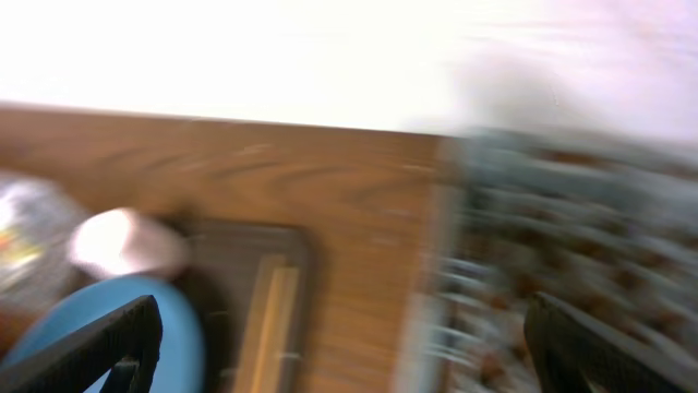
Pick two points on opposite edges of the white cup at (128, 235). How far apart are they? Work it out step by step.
Physical size ≈ 7.0 cm
Opposite edges: (128, 209), (128, 273)
Size in the image = 273 − 209 = 64 px
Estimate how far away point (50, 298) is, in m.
0.410
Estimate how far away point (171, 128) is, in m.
0.553
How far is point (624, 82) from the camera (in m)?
0.331
